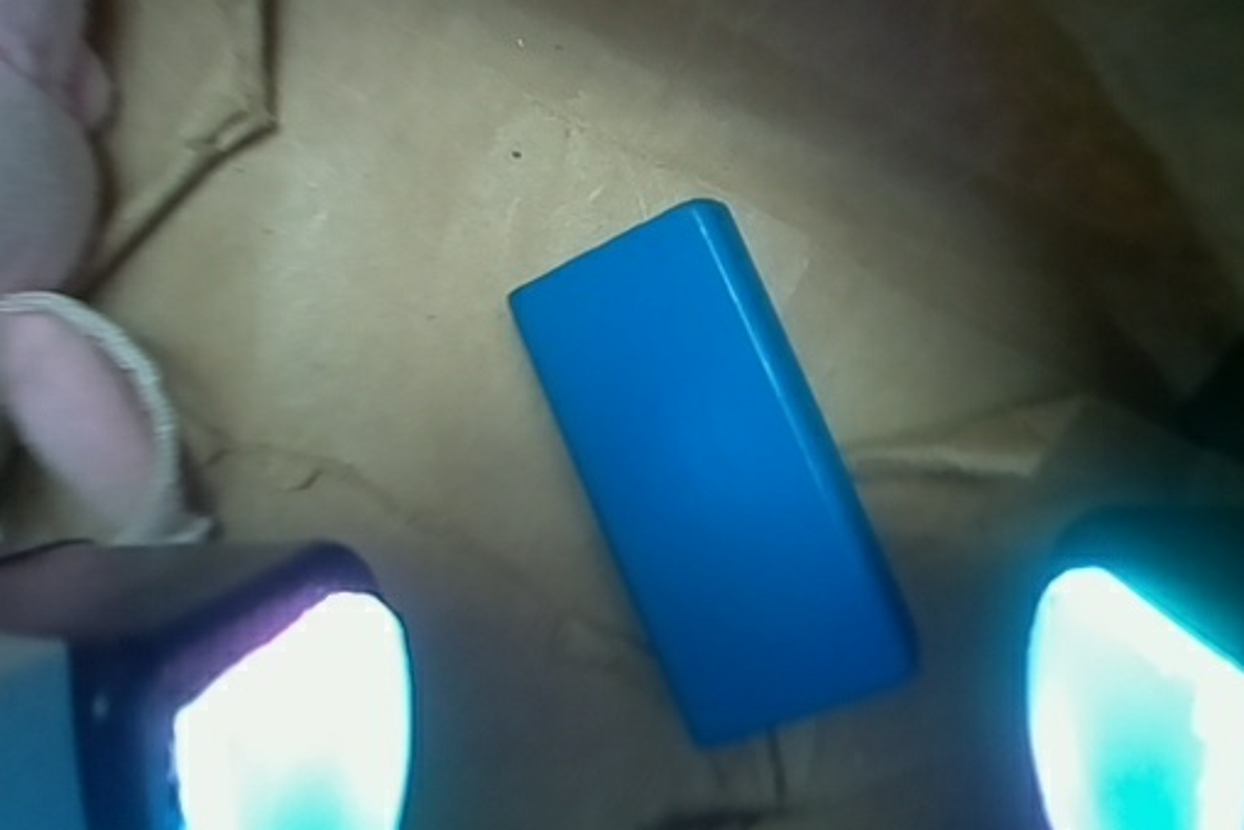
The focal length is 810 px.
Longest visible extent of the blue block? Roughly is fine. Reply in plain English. That's around 63 millimetres.
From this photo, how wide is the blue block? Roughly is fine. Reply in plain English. Close to 30 millimetres.
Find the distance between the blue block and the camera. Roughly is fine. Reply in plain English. Approximately 99 millimetres.
